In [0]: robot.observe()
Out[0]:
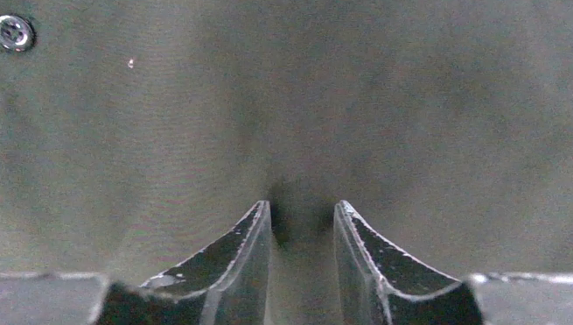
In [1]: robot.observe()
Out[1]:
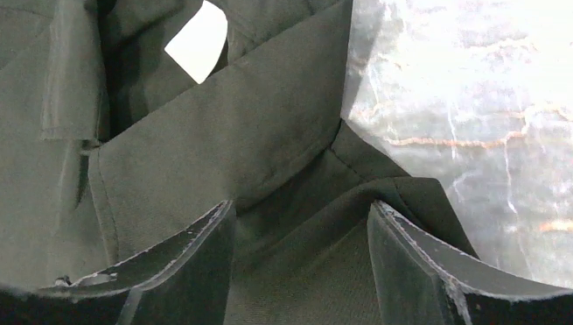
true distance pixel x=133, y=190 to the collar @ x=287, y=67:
0.086 m.
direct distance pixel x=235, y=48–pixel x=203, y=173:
0.059 m.
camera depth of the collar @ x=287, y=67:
0.156 m.
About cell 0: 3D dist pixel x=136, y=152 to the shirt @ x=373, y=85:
0.097 m.
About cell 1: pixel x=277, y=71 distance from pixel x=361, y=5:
0.046 m.
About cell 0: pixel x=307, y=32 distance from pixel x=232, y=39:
0.028 m.
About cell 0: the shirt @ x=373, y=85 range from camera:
0.145 m.
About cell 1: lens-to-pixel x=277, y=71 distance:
0.157 m.
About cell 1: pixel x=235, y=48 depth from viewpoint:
0.173 m.
